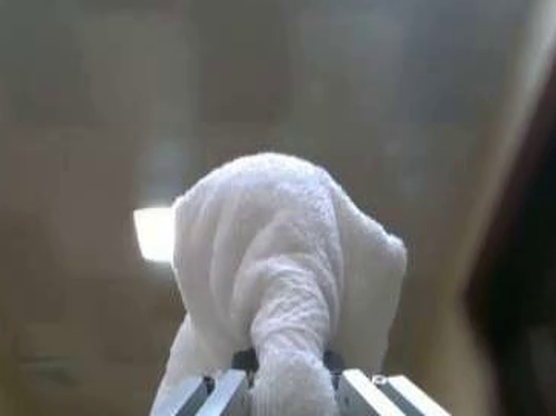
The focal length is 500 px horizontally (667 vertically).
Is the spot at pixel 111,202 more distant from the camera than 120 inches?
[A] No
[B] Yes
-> [A] No
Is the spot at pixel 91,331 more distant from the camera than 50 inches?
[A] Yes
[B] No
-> [A] Yes
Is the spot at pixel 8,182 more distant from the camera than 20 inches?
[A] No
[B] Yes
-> [B] Yes
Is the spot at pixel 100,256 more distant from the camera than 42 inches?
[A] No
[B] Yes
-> [B] Yes
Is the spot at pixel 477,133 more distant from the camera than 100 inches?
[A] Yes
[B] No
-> [B] No
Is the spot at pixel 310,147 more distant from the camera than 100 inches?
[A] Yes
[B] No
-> [B] No
